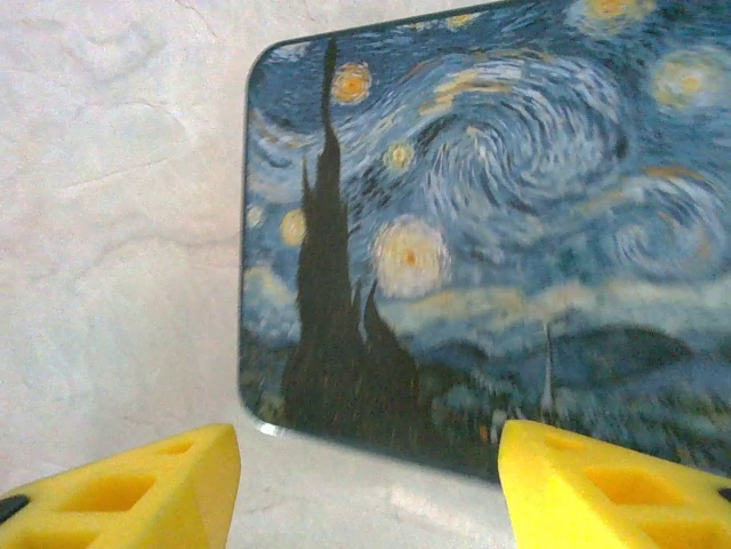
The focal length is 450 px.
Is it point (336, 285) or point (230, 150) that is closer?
point (336, 285)

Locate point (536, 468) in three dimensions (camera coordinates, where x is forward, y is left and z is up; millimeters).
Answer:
(75, -30, -32)

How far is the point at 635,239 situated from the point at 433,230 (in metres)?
0.049

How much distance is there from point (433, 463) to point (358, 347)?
0.039m

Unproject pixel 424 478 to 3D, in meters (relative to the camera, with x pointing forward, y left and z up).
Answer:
(0.207, -0.030, -0.094)

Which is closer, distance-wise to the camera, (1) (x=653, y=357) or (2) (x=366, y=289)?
(1) (x=653, y=357)

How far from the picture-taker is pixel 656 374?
104 mm

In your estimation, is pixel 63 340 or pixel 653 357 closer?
pixel 653 357

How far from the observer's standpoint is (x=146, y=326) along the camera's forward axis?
0.923ft

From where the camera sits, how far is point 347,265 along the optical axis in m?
0.138

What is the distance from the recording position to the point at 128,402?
29.1 centimetres

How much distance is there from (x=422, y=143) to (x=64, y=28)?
0.313 metres

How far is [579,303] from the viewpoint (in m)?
0.110

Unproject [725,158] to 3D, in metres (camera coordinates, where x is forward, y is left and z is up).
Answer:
(0.098, -0.080, 0.026)

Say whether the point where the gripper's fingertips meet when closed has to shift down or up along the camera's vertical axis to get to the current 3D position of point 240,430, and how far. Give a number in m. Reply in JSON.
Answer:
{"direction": "down", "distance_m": 0.052}

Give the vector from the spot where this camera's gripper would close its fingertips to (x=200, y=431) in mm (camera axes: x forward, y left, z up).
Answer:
(-7, 32, 5)

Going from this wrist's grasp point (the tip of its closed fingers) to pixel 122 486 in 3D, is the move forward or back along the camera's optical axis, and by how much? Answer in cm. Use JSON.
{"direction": "back", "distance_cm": 2.1}

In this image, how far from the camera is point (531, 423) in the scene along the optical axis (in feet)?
0.282

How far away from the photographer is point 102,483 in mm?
70

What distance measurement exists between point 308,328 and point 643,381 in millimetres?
92

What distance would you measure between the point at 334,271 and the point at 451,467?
0.216ft

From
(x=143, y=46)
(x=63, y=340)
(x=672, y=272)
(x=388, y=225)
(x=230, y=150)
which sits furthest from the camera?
(x=63, y=340)

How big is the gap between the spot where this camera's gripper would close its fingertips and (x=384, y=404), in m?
0.041

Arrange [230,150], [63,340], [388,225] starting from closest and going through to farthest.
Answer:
[388,225], [230,150], [63,340]

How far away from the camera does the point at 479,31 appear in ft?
0.391

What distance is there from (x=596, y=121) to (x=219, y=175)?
19.9cm

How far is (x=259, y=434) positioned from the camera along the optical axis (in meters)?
0.247
